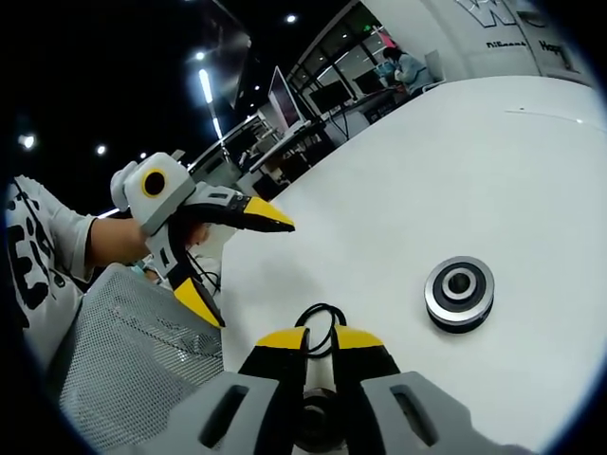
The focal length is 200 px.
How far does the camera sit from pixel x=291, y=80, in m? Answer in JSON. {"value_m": 3.53}
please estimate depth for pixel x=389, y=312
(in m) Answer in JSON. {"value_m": 0.12}
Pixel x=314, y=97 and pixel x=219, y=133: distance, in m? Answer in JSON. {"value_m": 2.92}
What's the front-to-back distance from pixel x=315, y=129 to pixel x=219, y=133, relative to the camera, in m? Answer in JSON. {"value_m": 3.19}
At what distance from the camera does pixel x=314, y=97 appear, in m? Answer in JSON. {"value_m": 2.00}
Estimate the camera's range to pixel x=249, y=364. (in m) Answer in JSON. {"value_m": 0.06}
